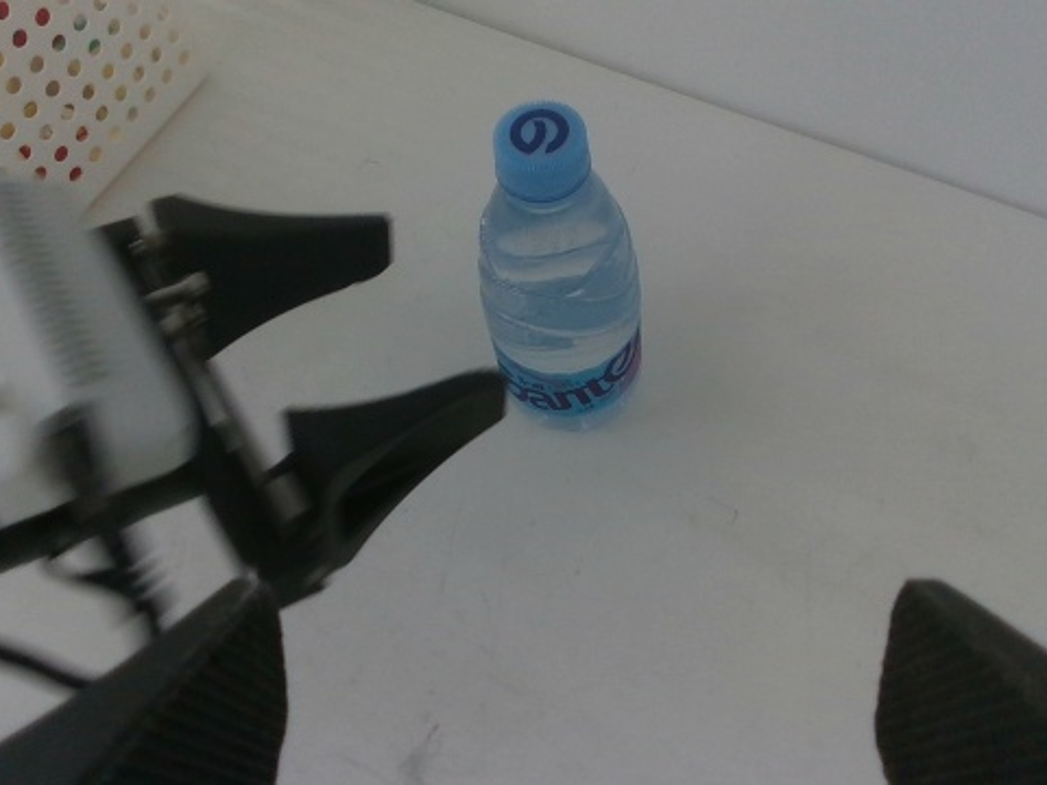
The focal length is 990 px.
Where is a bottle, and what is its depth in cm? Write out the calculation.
Pixel: (559, 273)
Edge pixels: (480, 266), (635, 266)
Size in pixels = 635 − 480 = 155 px
True size ≈ 5.7 cm
Distance from the camera = focal length × true size ÷ size in pixels = 990 × 5.7 ÷ 155 = 36.4 cm
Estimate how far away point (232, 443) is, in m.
0.251
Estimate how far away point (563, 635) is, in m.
0.415
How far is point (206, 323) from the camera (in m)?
0.310
